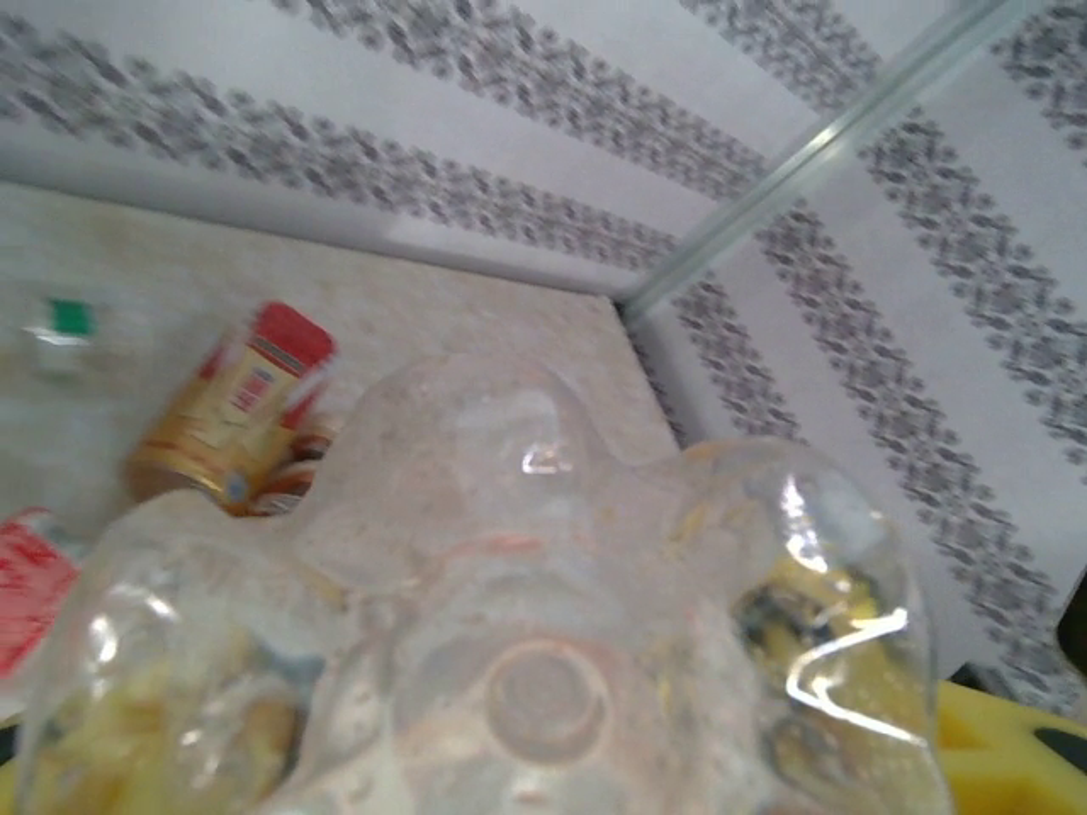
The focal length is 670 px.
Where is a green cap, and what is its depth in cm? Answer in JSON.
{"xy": [65, 320], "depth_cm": 34.8}
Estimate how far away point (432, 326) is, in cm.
60.4
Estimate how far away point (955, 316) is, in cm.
63.7
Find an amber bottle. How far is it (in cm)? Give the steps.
Position in the image: (238, 416)
Edges: (188, 382), (288, 455)
Size in pixels = √((288 − 188)² + (455 − 382)²) = 124 px
True size ≈ 6.8 cm
Depth = focal length × true size ÷ size in pixels = 670 × 6.8 ÷ 124 = 36.7 cm
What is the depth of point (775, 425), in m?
0.767
